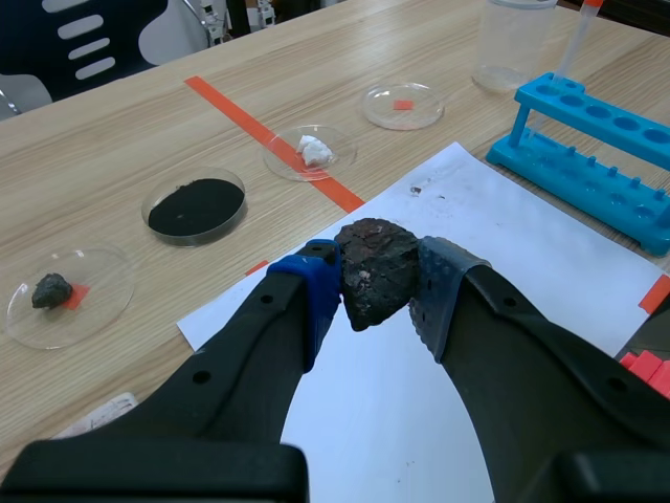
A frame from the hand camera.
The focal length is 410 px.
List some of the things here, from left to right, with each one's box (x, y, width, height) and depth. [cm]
1. black chair: [0, 0, 169, 101], 88.6 cm
2. petri dish: [5, 245, 129, 104], 31.2 cm
3. petri dish: [141, 167, 106, 80], 35.6 cm
4. black powder: [148, 179, 96, 58], 35.6 cm
5. white paper sheet: [178, 144, 484, 359], 23.9 cm
6. petri dish: [262, 125, 95, 56], 40.9 cm
7. white cotton piece: [297, 135, 36, 32], 38.5 cm
8. petri dish: [362, 83, 82, 48], 45.3 cm
9. clear plastic cup: [472, 0, 85, 91], 42.2 cm
10. blue test tube rack: [487, 73, 183, 183], 32.2 cm
11. red plastic part: [620, 352, 18, 17], 22.2 cm
12. red plastic part: [629, 350, 34, 32], 21.4 cm

